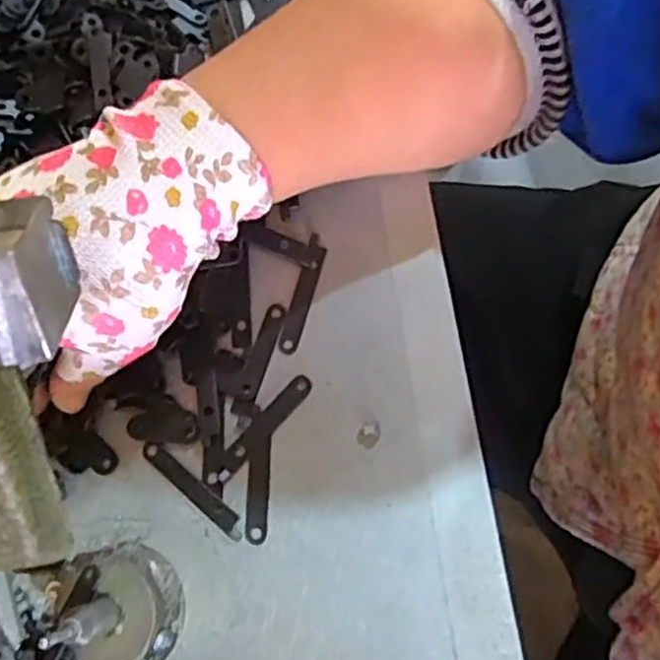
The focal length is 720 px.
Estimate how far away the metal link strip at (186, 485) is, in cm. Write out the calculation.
Opposite edges: (145, 444), (238, 533)
Actual size ≈ 5.3 cm
Size in the image = √((238 - 145)² + (533 - 444)²) = 129 px
Distance = focal length · actual size / size in the image = 720 · 5.3 / 129 = 29.6 cm
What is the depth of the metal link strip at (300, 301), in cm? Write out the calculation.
Opposite edges: (319, 237), (284, 354)
Actual size ≈ 5.4 cm
Size in the image = √((319 - 284)² + (354 - 237)²) = 122 px
Distance = focal length · actual size / size in the image = 720 · 5.4 / 122 = 31.9 cm
